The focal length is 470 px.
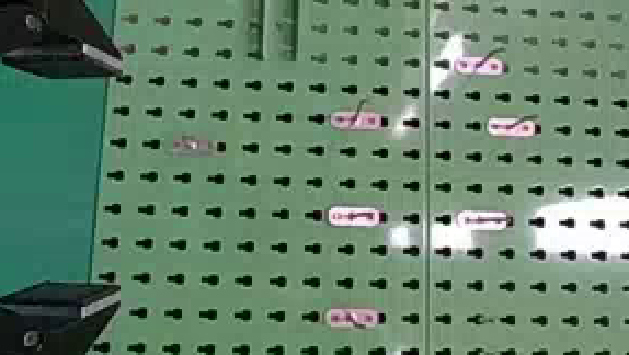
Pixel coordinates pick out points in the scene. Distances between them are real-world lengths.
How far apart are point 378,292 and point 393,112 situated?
310 mm

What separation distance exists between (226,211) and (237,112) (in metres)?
0.17

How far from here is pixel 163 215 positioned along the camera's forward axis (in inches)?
31.19

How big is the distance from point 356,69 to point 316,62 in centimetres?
7.1

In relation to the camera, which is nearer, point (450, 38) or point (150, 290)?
point (150, 290)

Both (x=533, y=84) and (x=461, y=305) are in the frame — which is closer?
(x=461, y=305)

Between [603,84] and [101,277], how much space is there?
3.100ft

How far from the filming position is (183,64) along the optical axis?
826 millimetres

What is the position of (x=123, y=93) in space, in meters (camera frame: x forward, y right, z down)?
(0.817, -0.328, -0.145)

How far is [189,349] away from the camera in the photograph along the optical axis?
0.77 meters

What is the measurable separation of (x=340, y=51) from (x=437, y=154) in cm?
25.2

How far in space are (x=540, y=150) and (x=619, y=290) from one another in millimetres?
276

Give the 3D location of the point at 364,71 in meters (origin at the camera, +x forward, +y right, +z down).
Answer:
(0.838, 0.089, -0.188)

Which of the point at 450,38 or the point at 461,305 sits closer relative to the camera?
the point at 461,305

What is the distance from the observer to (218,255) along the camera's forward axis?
0.79m

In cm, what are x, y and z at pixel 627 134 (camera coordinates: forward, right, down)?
(84.6, 57.0, -7.8)

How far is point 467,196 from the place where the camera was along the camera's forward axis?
816mm

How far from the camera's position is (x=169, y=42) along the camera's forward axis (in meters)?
0.83

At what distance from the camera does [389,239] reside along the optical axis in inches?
31.53

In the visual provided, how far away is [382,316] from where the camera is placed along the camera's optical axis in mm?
804

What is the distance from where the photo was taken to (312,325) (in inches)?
30.56
